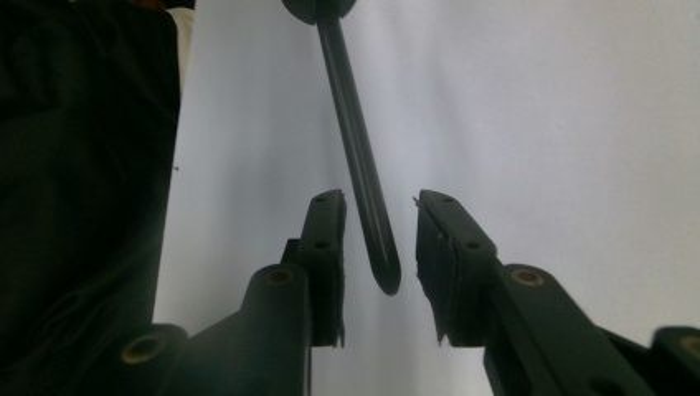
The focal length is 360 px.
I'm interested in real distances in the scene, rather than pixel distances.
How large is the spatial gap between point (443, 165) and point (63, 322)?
22.7 cm

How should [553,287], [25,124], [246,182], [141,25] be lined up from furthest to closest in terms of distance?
[141,25] > [25,124] > [246,182] > [553,287]

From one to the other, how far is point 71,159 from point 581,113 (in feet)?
0.851

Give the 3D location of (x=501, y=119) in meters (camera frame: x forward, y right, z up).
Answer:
(0.148, 0.063, 0.032)

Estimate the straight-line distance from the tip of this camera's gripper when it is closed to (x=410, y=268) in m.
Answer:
0.044

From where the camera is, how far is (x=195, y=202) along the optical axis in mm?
166

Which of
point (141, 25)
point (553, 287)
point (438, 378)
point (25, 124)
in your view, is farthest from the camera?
point (141, 25)

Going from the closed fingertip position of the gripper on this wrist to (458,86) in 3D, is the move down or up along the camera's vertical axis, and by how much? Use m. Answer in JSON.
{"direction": "up", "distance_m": 0.054}

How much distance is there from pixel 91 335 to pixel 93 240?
0.058m

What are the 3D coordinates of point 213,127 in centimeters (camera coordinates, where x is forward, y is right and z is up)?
(16.9, -6.4, 3.3)

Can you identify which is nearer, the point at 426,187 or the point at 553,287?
the point at 553,287

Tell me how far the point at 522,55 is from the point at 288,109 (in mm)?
104

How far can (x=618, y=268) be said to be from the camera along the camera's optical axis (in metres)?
0.135

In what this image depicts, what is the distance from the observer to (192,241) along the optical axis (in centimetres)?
16.4

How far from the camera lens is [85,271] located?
0.204 m

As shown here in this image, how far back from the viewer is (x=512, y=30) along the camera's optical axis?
152 mm

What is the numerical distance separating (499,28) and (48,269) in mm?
257

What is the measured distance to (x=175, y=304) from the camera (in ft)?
0.529

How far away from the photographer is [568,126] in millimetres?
144

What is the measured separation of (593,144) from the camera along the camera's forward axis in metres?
0.141

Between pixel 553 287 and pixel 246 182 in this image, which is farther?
pixel 246 182

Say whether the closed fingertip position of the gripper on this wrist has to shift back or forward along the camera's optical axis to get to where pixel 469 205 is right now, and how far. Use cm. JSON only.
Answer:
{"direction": "forward", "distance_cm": 3.4}

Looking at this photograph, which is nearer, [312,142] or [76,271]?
[312,142]

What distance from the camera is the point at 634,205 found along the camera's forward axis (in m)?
0.136

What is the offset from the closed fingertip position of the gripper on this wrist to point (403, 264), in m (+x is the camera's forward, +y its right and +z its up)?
(0.034, 0.013, -0.021)

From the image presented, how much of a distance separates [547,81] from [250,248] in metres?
0.144

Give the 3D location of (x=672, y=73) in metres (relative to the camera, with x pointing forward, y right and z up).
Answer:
(0.140, 0.127, 0.049)
